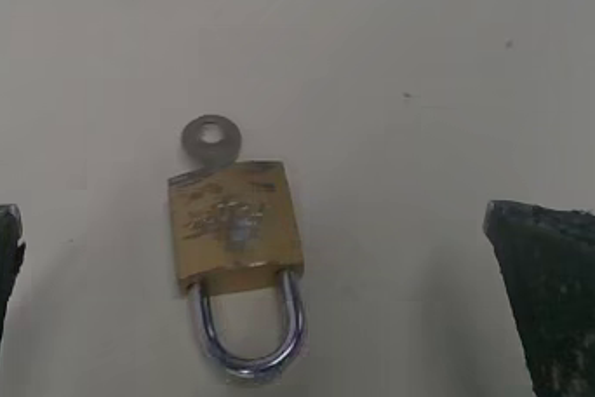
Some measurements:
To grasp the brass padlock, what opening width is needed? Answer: around 2.3 cm
